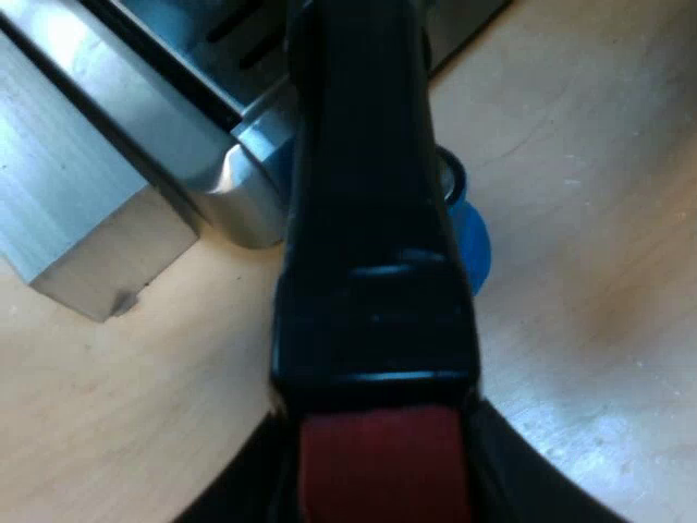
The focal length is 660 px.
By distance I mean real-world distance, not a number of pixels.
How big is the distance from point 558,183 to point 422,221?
0.607 feet

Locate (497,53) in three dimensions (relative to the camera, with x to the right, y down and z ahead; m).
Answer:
(0.059, -0.095, 0.283)

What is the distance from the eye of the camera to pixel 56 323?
10.40 inches

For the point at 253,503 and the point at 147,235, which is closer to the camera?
the point at 253,503

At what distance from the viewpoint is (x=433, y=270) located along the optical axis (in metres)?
0.088

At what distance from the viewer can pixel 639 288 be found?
245 mm

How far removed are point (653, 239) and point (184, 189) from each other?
0.173 metres

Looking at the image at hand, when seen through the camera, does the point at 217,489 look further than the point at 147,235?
No

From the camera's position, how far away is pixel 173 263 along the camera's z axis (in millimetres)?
267

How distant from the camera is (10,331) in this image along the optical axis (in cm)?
26.5

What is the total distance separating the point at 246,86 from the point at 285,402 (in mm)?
164

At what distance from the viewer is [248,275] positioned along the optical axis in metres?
0.262

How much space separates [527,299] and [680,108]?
102 mm

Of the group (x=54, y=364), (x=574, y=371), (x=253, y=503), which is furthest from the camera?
(x=54, y=364)

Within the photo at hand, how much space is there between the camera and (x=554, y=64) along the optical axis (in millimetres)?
278

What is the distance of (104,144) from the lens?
22.7 centimetres

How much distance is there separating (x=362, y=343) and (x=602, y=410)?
6.98 inches

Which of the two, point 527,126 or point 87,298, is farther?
point 527,126

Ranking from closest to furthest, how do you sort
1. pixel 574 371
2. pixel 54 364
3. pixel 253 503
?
1. pixel 253 503
2. pixel 574 371
3. pixel 54 364

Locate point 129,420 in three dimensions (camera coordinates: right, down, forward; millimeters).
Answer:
(-86, 53, 249)

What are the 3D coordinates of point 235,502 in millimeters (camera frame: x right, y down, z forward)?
(-14, 26, 78)

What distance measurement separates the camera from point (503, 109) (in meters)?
0.274
